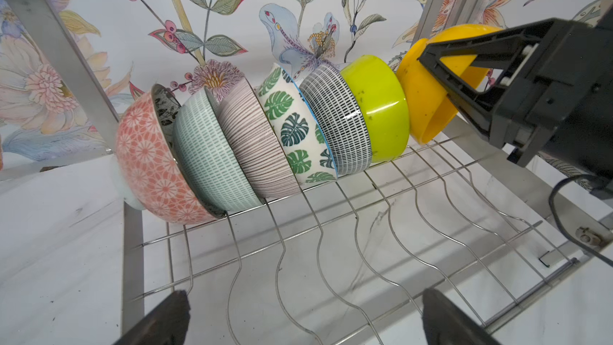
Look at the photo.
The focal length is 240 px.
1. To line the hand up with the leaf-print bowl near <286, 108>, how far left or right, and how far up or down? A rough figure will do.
Left 13 millimeters, up 40 millimeters
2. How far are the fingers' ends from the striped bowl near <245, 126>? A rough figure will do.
Approx. 130 millimeters
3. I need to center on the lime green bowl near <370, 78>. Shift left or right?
Right
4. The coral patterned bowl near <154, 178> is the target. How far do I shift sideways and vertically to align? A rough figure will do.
Left 97 millimeters, up 11 millimeters
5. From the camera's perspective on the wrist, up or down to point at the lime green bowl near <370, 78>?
Up
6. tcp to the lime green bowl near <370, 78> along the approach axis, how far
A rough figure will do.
Approx. 177 millimeters
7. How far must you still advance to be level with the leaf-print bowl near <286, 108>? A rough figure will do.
Approx. 131 millimeters
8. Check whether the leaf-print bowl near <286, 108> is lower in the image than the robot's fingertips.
No
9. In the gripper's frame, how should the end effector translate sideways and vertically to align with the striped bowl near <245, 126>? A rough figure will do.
Left 44 millimeters, up 30 millimeters
